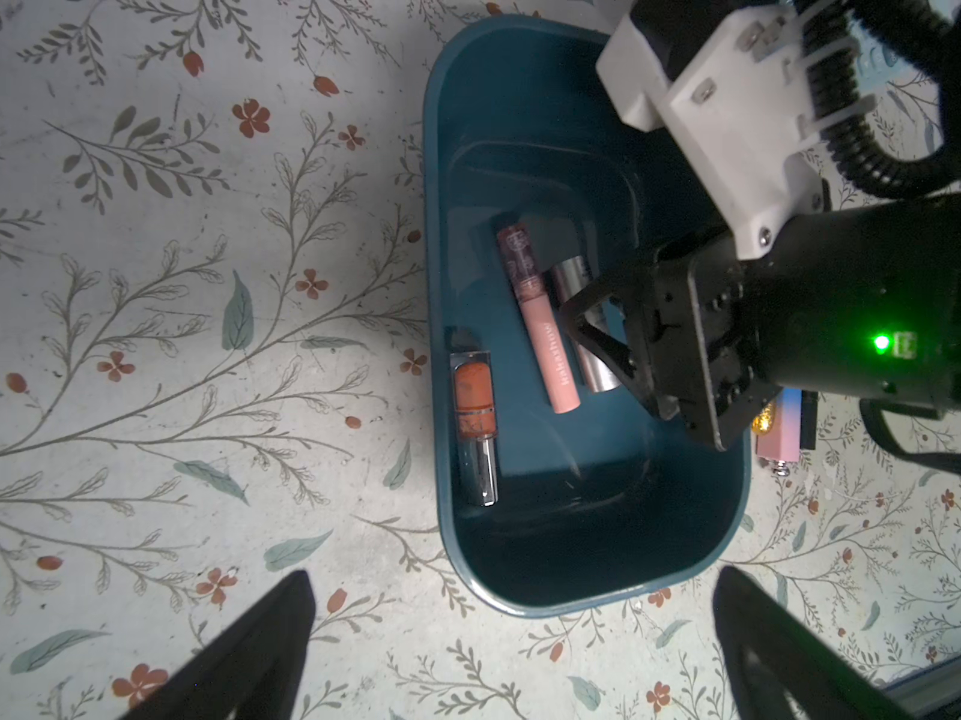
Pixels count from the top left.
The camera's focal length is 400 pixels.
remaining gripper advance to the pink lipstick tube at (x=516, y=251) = 16 cm
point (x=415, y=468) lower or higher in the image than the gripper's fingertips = Higher
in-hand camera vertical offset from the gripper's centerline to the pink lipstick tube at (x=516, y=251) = Up by 4 cm
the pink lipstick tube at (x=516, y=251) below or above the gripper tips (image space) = Above
